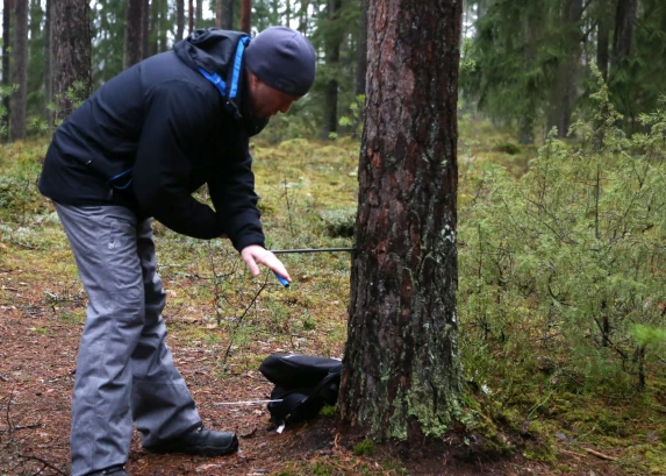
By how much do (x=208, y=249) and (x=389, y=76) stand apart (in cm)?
505

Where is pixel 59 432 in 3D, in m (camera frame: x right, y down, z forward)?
(-1.42, 1.01, 3.66)

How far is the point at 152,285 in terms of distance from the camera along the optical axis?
3272mm

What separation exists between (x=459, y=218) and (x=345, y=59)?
1895cm

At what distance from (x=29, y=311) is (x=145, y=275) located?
3.27m

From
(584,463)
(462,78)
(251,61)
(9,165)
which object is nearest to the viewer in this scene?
(251,61)

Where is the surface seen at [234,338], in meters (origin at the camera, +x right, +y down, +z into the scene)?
(-0.71, 0.71, 5.06)

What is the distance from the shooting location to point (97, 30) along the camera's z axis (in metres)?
28.0

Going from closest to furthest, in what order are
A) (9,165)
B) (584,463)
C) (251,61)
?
1. (251,61)
2. (584,463)
3. (9,165)

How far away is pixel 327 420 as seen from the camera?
10.8 ft

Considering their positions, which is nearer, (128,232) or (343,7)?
(128,232)

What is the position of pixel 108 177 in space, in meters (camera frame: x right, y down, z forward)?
(-0.91, -0.25, 2.88)

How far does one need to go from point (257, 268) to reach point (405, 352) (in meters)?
0.73

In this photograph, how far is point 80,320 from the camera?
5.84 m

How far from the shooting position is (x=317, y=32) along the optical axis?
2200 centimetres

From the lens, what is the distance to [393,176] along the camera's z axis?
9.77ft

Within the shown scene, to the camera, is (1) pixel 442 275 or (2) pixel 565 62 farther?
(2) pixel 565 62

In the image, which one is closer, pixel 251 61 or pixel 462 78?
pixel 251 61

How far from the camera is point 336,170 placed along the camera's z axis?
48.3ft

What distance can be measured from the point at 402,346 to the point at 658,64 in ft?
37.2

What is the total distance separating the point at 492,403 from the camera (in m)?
3.45

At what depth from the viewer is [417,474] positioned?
2999 millimetres

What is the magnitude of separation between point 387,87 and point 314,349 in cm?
275
